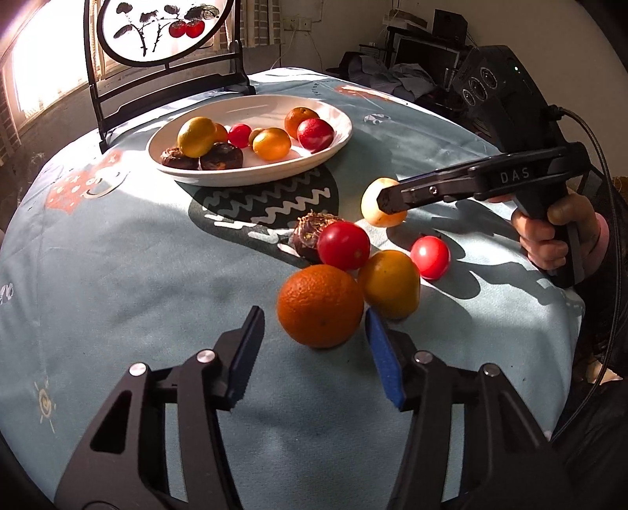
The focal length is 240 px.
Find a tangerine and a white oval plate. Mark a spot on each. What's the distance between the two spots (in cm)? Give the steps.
Tangerine: pixel (319, 301), depth ≈ 11.2 cm
White oval plate: pixel (262, 110), depth ≈ 34.3 cm
Difference in the image plane ≈ 26.6 cm
Depth difference = 34.3 - 11.2 = 23.1 cm
Straight-line distance = √(difference in the image plane² + depth difference²) = √(26.6² + 23.1²) = 35.2 cm
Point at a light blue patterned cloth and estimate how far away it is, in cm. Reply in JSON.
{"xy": [118, 270], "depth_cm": 14.9}
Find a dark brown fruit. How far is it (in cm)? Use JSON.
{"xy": [223, 156], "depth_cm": 20.7}
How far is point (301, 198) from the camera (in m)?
0.217
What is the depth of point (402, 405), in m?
0.061
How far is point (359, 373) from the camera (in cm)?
12.0
